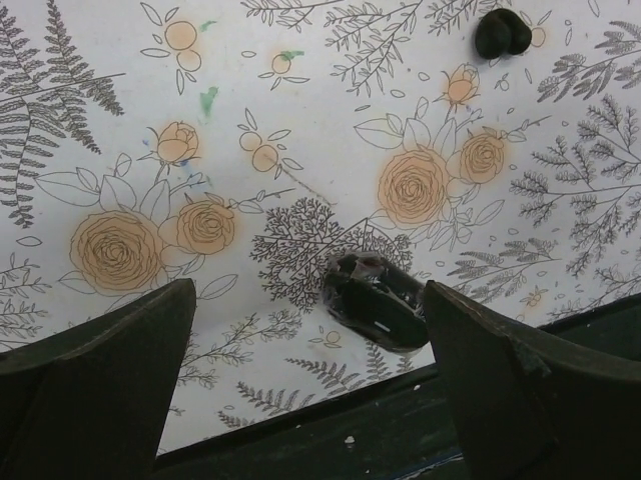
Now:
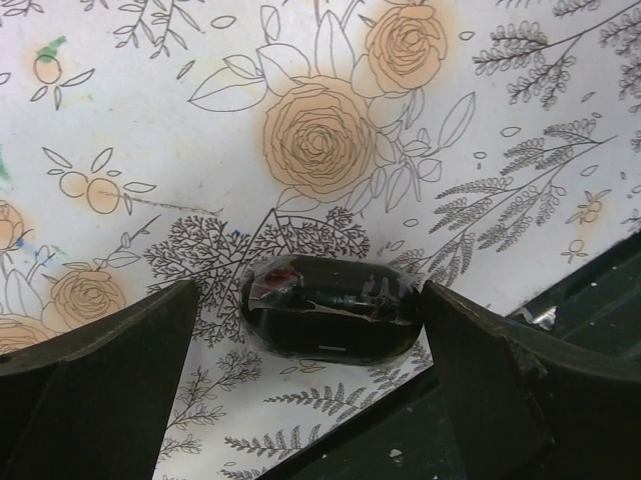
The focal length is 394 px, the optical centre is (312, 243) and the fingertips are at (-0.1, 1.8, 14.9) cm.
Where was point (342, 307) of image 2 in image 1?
[403, 299]
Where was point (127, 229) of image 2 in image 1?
[266, 188]
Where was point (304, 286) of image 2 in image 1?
[387, 276]
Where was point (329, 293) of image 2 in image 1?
[398, 286]
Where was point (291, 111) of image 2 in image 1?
[407, 163]
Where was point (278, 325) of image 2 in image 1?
[358, 296]
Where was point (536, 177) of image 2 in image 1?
[515, 265]
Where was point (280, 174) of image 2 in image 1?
[382, 198]
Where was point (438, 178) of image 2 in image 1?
[466, 242]
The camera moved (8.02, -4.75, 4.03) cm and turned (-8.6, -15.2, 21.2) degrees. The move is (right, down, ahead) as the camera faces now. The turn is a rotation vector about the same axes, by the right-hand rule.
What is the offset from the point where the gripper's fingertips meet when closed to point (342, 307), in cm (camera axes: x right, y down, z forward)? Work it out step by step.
Same point in image 1: (403, 299)
Lens distortion: small
Without the rotation = (403, 299) rotated by (8.6, 15.2, -21.2) degrees = (525, 182)
Shift in x = 525 - 342 = 183 px
Pixels from centre = 525 - 312 = 213 px
Depth = (focal length * move right - pixels from centre * move ahead) / shift = (394 * 8.02 - 213 * 4.03) / 183 = (3159.88 - 858.39) / 183 = 2301.49 / 183 = 12.6 cm
Right of the camera = (x - centre x) * depth / focal length = (342 - 312) * 12.6 / 394 = 1.0 cm
Down from the camera = (y - centre y) * depth / focal length = (307 - 243) * 12.6 / 394 = 2.0 cm
Offset = (right, down, depth) - fingertips = (1.0, 2.0, 12.6) - (-0.1, 1.8, 14.9) = (1.1, 0.2, -2.3) cm
Is that point where the fingertips would close? maybe
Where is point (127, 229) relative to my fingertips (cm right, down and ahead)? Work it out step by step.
Same point in image 1: (266, 188)
Lens distortion: small
Without the rotation = (266, 188) rotated by (8.6, 15.2, -21.2) degrees = (341, 129)
Shift in x = 341 - 127 = 214 px
Pixels from centre = 341 - 312 = 29 px
Depth = (focal length * move right - pixels from centre * move ahead) / shift = (394 * 8.02 - 29 * 4.03) / 214 = (3159.88 - 116.87) / 214 = 3043.01 / 214 = 14.2 cm
Right of the camera = (x - centre x) * depth / focal length = (127 - 312) * 14.2 / 394 = -6.7 cm
Down from the camera = (y - centre y) * depth / focal length = (229 - 243) * 14.2 / 394 = -0.5 cm
Offset = (right, down, depth) - fingertips = (-6.7, -0.5, 14.2) - (-0.1, 1.8, 14.9) = (-6.6, -2.3, -0.7) cm
Is that point where the fingertips would close? no
